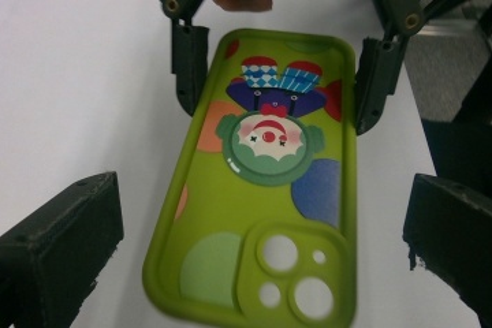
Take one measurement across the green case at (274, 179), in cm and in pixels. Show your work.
Real span: about 6.3 cm
Endpoints: (172, 179), (354, 179)
Span in pixels = 354 - 172 = 182 px
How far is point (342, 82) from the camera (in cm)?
13.5
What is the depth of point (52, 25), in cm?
29.4
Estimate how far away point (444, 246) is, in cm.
9.0
